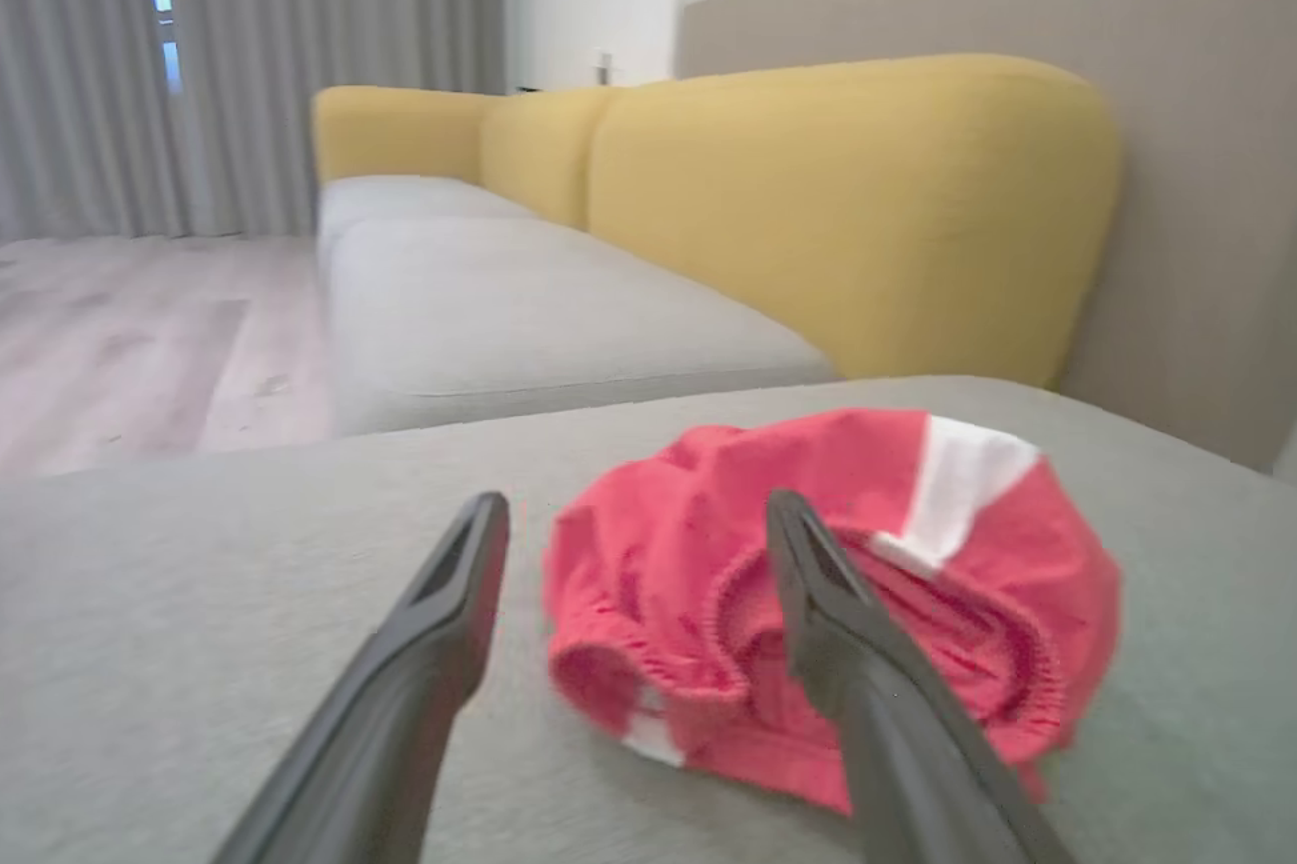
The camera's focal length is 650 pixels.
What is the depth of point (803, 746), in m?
0.201
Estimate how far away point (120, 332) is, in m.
1.720
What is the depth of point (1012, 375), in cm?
83.8
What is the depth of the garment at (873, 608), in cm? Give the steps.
Actual size ~ 17.4 cm
Opposite edges: (553, 635), (1119, 588)
Size in the image = sqrt((1119 - 553)**2 + (635 - 588)**2) = 568 px
Depth = focal length * actual size / size in the image = 650 * 17.4 / 568 = 19.9 cm
